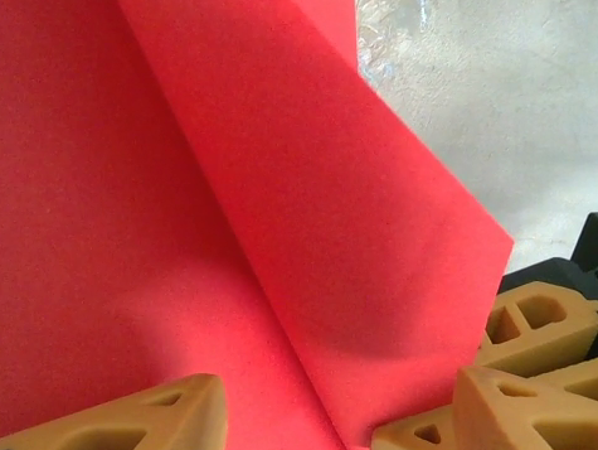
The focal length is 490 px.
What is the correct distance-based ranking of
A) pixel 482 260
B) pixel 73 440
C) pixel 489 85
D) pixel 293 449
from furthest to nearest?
pixel 489 85, pixel 293 449, pixel 482 260, pixel 73 440

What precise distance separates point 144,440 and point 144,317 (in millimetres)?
31

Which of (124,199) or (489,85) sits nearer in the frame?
(124,199)

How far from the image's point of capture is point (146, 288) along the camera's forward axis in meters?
0.097

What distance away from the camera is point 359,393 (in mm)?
112

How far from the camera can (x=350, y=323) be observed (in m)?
0.100

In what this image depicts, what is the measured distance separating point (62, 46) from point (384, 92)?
86 mm

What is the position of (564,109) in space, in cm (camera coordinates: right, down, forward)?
(13.5, -5.9, 23.8)

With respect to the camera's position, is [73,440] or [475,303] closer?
[73,440]

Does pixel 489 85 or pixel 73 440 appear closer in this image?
pixel 73 440

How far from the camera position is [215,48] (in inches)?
3.09

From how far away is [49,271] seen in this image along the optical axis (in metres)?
0.085

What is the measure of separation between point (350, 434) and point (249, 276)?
0.047 meters

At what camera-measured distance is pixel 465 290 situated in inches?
3.82

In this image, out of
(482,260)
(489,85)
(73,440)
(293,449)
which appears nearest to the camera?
(73,440)

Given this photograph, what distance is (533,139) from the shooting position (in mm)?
216

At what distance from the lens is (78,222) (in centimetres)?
8.7

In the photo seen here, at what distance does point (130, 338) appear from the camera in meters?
0.097

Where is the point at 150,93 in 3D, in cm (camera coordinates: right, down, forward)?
(-2.7, -2.4, 9.2)

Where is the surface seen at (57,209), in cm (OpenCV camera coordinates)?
(-4.0, -0.3, 8.5)

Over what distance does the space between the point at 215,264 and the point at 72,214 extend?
30 millimetres

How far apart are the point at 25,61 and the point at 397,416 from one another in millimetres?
105

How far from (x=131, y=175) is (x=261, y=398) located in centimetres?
6.1
